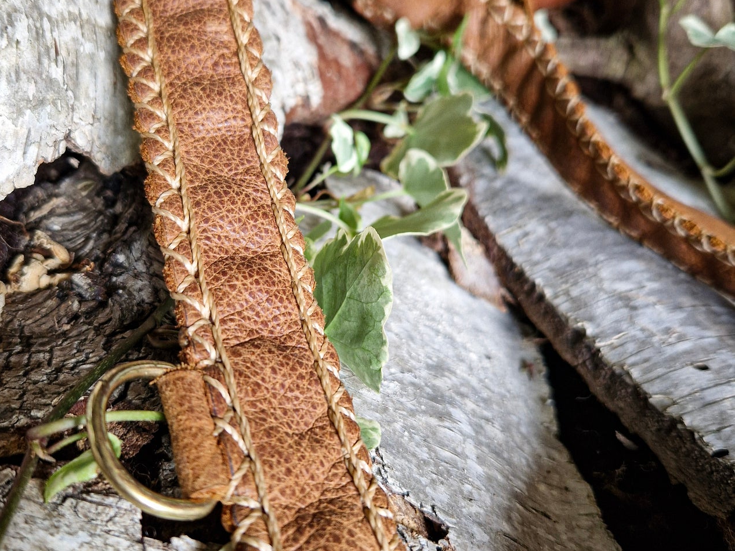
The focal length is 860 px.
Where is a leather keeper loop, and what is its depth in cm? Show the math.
Pixel: (192, 434)
Edges: (176, 369), (209, 498)
Apparent size = sqrt((209 - 176)^2 + (498 - 369)^2) = 133 px
Real size: about 2.6 cm
Distance from the camera = focal length * real size / apparent size = 860 * 2.6 / 133 = 16.8 cm
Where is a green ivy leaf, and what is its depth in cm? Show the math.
Pixel: (355, 302)
Edges: (345, 233), (367, 385)
Apparent size = sqrt((367 - 345)^2 + (385 - 233)^2) = 154 px
Real size: about 3.4 cm
Distance from the camera = focal length * real size / apparent size = 860 * 3.4 / 154 = 19.0 cm
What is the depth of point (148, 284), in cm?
20.0
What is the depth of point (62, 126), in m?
0.200
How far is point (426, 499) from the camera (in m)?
0.189
